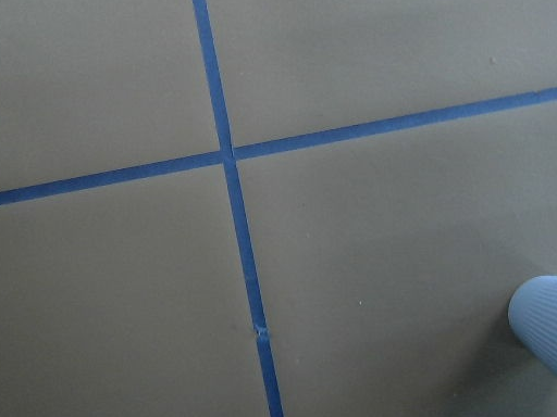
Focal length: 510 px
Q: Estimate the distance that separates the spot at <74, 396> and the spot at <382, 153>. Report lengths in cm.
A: 29.4
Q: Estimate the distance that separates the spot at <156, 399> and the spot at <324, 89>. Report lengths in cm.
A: 26.4
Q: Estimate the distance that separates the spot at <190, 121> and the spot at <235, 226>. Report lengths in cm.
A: 8.5
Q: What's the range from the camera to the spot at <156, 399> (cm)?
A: 37.8
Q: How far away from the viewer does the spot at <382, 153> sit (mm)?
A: 379
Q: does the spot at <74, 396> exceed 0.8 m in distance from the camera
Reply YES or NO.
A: NO
